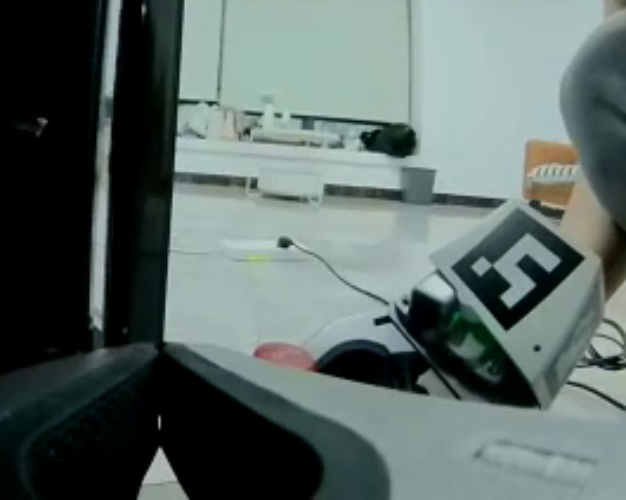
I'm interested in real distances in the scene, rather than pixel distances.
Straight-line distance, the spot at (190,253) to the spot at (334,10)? About 333.1 cm.
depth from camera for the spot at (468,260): The camera is 20.5 cm from the spot at (468,260).
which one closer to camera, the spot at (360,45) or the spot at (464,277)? I'd say the spot at (464,277).
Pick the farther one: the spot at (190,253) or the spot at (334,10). The spot at (334,10), by depth.
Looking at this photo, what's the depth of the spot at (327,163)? I'd estimate 319.8 cm.
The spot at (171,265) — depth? The depth is 78.6 cm.
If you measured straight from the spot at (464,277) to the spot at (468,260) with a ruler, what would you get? About 1.0 cm apart.
